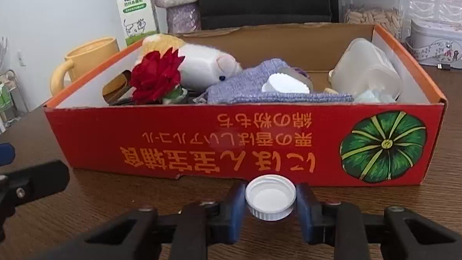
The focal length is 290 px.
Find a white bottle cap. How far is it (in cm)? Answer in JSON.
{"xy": [270, 196], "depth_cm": 12.4}
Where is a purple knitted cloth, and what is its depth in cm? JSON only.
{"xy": [240, 85], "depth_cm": 26.9}
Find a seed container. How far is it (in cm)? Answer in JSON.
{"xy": [373, 4], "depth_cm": 41.9}
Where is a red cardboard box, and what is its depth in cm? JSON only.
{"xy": [207, 147], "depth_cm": 19.6}
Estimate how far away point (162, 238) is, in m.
0.086
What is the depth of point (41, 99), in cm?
118.6
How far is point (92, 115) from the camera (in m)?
0.194
